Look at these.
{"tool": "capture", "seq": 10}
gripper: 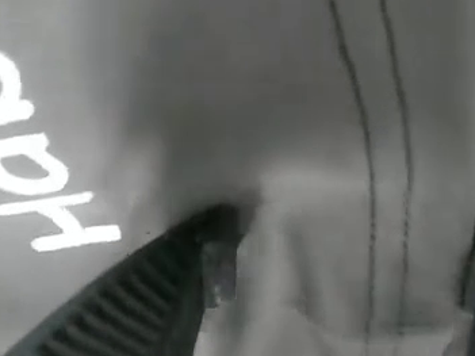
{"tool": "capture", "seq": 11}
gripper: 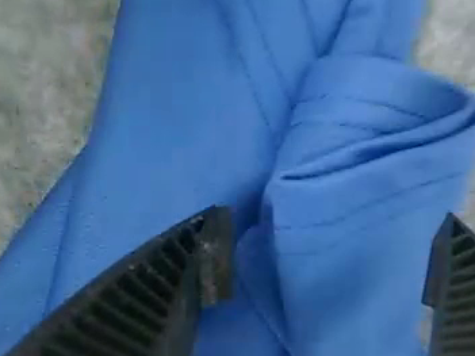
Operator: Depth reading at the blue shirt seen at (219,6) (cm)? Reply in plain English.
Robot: In this image, the depth of the blue shirt seen at (219,6) is roughly 14.2 cm.
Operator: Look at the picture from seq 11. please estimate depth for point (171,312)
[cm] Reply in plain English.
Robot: Judging by eye, point (171,312) is 10.4 cm from the camera.
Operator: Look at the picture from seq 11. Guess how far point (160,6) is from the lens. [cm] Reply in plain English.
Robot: Along the camera's viewing axis, point (160,6) is 14.1 cm out.
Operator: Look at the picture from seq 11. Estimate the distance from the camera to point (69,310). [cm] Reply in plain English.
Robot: The distance from the camera to point (69,310) is 10.0 cm.
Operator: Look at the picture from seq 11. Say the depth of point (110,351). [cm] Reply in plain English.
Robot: Measured from the camera, point (110,351) is 9.4 cm away.
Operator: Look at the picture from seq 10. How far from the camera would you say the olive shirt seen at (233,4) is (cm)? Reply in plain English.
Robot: Relative to the camera, the olive shirt seen at (233,4) sits at a depth of 9.7 cm.
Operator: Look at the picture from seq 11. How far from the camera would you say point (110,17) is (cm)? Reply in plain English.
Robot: Point (110,17) has a depth from the camera of 15.5 cm.
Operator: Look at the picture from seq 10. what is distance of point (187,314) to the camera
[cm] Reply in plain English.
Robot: The estimated depth of point (187,314) from the camera is 11.1 cm.
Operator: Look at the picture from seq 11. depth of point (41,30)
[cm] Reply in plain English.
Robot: From where the picture was taken, point (41,30) is about 15.5 cm away.
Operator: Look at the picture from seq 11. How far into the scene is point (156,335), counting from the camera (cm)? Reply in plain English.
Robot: Along the camera's viewing axis, point (156,335) is 9.9 cm out.
